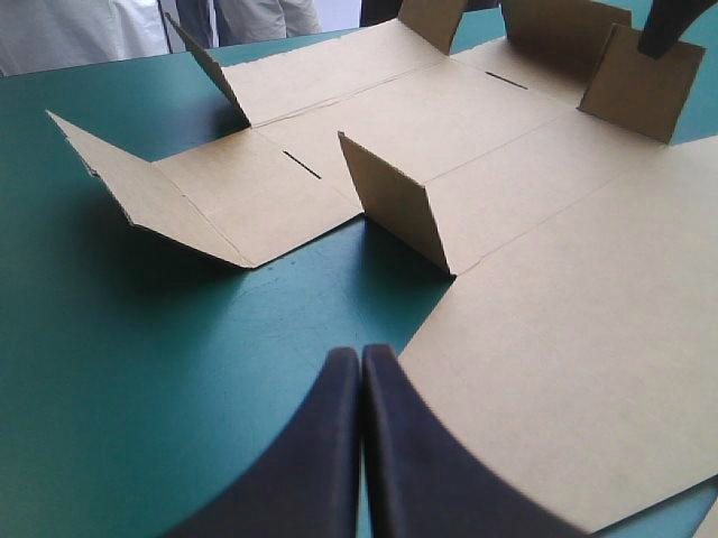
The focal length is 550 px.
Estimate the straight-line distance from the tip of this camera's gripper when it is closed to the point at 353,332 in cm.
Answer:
22.9

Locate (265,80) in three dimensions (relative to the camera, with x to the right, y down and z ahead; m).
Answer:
(-0.103, -0.187, 0.643)

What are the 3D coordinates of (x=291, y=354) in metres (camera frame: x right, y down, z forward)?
(-0.038, 0.069, 0.336)

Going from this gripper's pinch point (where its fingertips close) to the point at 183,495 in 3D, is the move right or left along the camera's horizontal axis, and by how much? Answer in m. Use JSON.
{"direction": "left", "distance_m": 0.085}

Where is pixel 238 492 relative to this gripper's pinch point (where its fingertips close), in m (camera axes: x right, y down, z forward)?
(-0.016, -0.001, -0.052)

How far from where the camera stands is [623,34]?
51.2cm

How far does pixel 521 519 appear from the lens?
0.196 feet

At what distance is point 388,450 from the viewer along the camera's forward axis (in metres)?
0.078

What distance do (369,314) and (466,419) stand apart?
0.092 meters

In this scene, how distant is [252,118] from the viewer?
57.3cm

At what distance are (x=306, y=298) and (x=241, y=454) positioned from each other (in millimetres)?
114

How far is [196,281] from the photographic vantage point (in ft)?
1.270

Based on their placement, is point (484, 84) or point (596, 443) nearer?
point (596, 443)

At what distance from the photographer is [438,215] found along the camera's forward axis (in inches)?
17.27

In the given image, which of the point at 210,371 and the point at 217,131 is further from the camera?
the point at 217,131

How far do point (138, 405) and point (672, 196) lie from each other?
1.374ft

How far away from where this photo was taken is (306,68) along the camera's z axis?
0.665 meters

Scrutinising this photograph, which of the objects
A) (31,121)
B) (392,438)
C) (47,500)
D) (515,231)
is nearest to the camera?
(392,438)

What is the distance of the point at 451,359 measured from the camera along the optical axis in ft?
1.085

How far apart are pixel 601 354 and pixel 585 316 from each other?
0.030 meters

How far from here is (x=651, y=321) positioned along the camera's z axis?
1.147ft

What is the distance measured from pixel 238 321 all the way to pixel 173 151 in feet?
0.769

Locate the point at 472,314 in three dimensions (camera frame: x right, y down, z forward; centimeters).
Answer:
(7.6, 4.7, 35.8)

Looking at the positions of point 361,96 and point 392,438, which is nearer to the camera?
point 392,438

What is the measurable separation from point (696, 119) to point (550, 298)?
0.311 m

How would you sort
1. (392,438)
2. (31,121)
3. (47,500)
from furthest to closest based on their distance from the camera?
(31,121) → (47,500) → (392,438)

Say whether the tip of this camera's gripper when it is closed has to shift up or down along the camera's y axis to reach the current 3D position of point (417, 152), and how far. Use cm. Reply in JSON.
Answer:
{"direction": "up", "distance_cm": 11.4}
